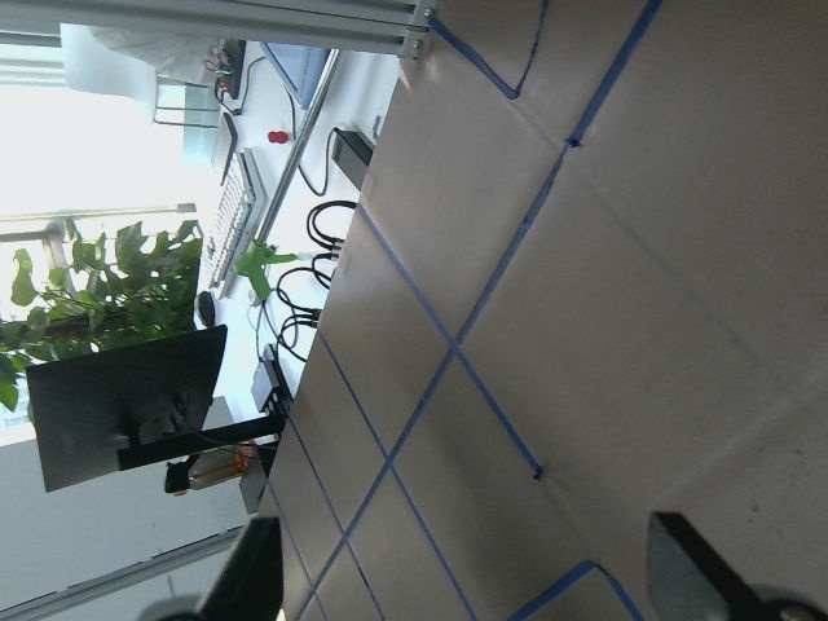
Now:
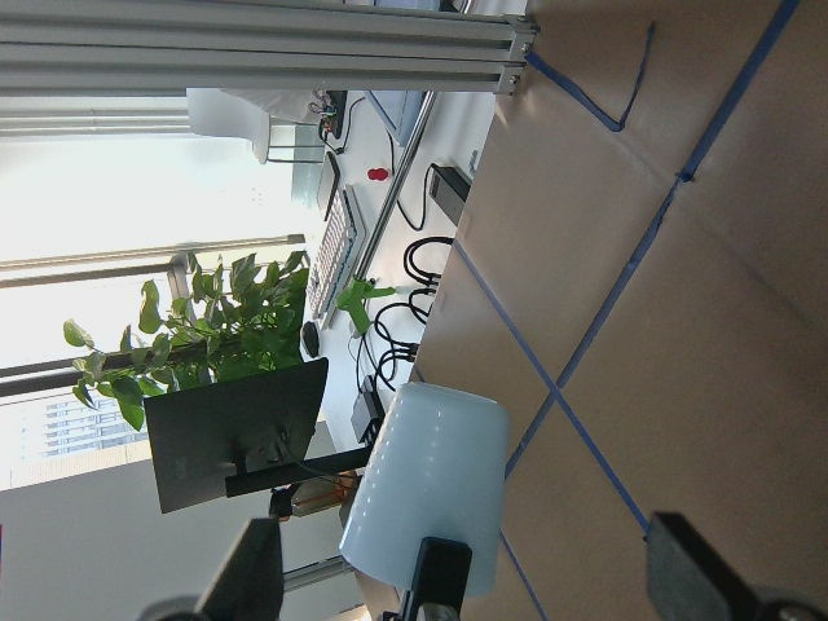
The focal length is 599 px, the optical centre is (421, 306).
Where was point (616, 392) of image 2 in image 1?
[510, 345]
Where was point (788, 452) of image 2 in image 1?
[656, 390]
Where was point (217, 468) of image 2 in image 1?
[108, 442]
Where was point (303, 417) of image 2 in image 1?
[201, 386]
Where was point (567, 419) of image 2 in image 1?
[465, 374]
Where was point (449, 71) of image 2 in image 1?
[354, 31]
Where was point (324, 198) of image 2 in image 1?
[220, 161]
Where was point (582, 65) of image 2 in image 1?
[482, 33]
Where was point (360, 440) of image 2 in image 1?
[260, 409]
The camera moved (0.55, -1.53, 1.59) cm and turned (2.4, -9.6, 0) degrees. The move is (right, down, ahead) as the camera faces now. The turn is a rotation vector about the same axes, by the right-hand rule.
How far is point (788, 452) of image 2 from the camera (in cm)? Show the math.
In image 1: (656, 390)
Lens distortion: small
With the camera's turn undone = (656, 390) rotated by (-2.4, 9.6, 0) degrees = (784, 424)
Disparity in y = 424 - 452 = -28 px
Pixels from centre = 424 - 306 = 118 px
Depth = (focal length * move down - pixels from centre * move ahead) / disparity = (599 * (-1.53) - 118 * 1.59) / (-28) = (-916.47 - 187.62) / (-28) = -1104.09 / (-28) = 39.4 cm
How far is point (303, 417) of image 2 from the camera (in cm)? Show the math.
In image 1: (201, 386)
Lens distortion: small
With the camera's turn undone = (201, 386) rotated by (-2.4, 9.6, 0) degrees = (308, 408)
Disparity in y = 408 - 417 = -9 px, too small to triangulate
Estimated depth: about 116.8 cm
